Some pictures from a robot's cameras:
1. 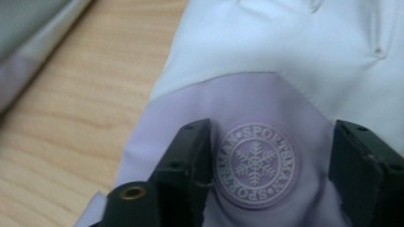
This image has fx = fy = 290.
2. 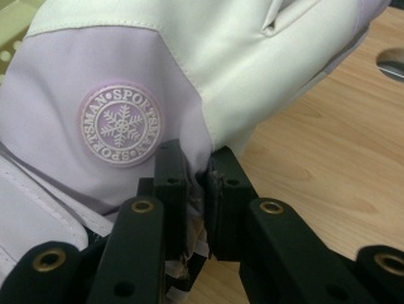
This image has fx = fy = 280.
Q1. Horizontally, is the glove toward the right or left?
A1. left

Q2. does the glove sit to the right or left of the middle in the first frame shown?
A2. right

